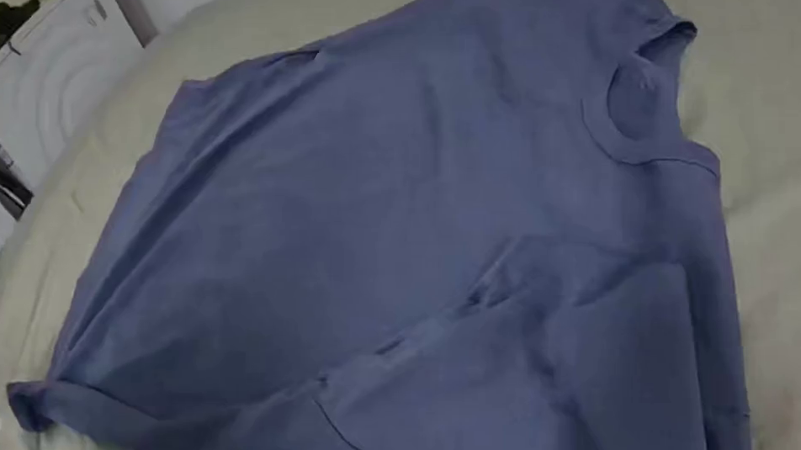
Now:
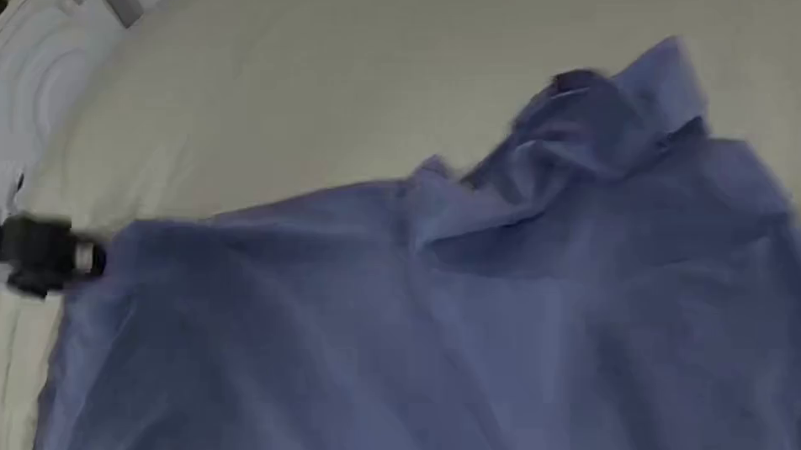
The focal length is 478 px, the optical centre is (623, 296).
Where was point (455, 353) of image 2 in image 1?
[466, 152]
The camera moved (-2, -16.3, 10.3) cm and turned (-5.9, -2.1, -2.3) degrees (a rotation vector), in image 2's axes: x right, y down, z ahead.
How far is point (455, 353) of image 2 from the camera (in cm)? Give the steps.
In image 1: (466, 152)
Lens distortion: too large to triangulate
Depth by eye ≈ 20.3 cm
